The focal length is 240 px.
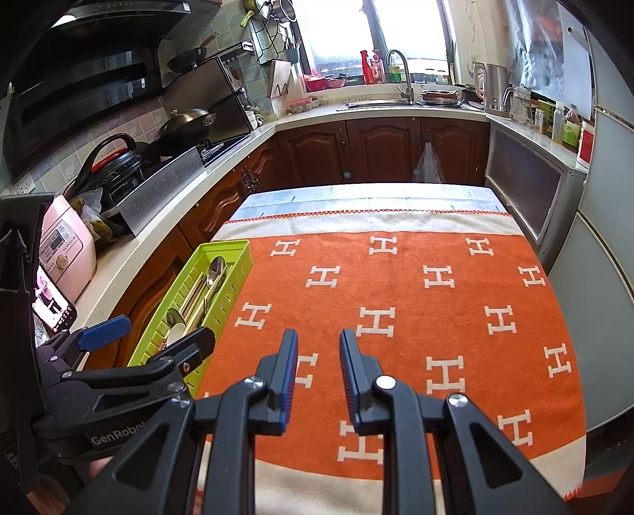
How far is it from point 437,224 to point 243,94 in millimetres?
1293

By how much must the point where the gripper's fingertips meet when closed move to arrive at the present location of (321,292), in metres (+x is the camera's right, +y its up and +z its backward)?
(0.005, 0.007, -0.218)

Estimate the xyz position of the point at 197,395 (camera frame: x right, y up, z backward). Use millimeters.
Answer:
(-157, -161, -259)

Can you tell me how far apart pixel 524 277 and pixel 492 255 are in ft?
0.224

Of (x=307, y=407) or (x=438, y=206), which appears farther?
(x=438, y=206)

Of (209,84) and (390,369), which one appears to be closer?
(390,369)

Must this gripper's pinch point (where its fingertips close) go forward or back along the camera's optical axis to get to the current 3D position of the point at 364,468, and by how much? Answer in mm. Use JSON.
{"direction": "forward", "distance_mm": 45}

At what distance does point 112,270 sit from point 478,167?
1.503 m

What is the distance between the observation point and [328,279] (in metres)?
0.361

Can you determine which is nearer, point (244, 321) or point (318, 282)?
point (244, 321)

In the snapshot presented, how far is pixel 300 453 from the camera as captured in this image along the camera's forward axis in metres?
0.196

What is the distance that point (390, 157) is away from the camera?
1.077 metres

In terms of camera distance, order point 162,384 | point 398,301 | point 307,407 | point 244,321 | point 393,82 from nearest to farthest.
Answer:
point 162,384, point 307,407, point 398,301, point 244,321, point 393,82

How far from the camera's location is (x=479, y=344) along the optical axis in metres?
0.236

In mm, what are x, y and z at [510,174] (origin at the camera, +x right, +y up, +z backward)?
(818, 416, -719)

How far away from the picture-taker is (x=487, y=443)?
0.150 ft

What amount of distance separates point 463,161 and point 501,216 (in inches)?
32.95

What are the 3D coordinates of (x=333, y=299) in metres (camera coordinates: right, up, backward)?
(0.022, -0.037, -0.333)

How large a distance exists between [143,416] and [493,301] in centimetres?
37.7

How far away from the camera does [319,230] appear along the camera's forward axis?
17.83 inches

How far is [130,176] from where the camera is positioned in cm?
49.9

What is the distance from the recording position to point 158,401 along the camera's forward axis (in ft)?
0.238

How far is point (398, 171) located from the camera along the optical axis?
1.118 meters

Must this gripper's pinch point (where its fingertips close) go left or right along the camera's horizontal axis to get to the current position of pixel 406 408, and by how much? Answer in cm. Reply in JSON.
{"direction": "right", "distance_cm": 2.7}

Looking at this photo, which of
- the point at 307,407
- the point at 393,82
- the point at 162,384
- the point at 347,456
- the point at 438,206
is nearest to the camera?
the point at 162,384

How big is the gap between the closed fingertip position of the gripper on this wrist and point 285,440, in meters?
0.165

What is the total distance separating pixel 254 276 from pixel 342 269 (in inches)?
5.81
